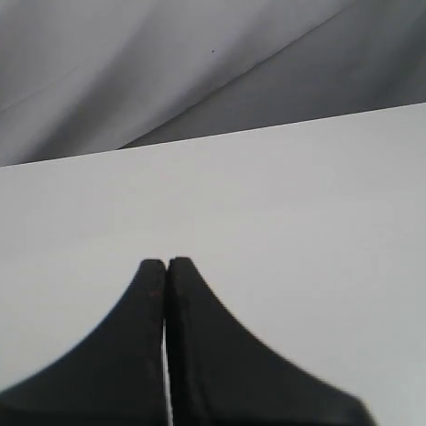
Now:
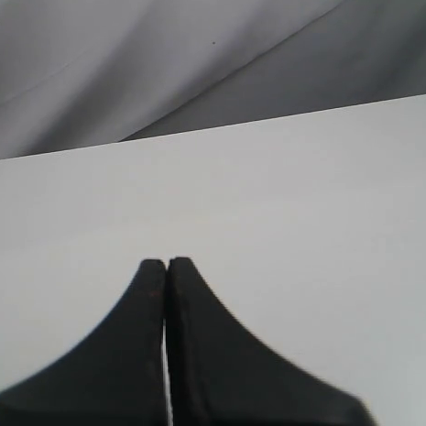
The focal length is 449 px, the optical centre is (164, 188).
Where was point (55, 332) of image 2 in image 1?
[53, 340]
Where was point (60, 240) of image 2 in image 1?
[59, 247]
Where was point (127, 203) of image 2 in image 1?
[127, 210]
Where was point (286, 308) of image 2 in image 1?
[288, 315]
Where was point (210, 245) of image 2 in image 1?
[210, 251]
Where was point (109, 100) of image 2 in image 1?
[108, 108]
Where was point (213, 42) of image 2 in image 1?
[212, 50]
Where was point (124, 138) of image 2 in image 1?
[123, 146]
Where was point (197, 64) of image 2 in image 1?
[196, 72]
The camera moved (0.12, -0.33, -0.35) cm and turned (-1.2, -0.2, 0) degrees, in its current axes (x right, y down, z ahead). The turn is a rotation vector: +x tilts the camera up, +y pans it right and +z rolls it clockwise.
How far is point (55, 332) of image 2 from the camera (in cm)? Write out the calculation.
Match in image 1: (53, 340)
Lens distortion: small
Without the rotation = (53, 340) rotated by (1.2, 0.2, 0) degrees = (55, 329)
Parallax in y = 329 − 332 = -3 px, too small to triangulate
Depth by eye ≈ 37.0 cm
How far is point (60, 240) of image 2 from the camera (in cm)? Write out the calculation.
Match in image 1: (59, 247)
Lens distortion: small
Without the rotation = (59, 247) rotated by (1.2, 0.2, 0) degrees = (61, 237)
Parallax in y = 237 − 240 = -3 px, too small to triangulate
Depth by eye ≈ 48.8 cm
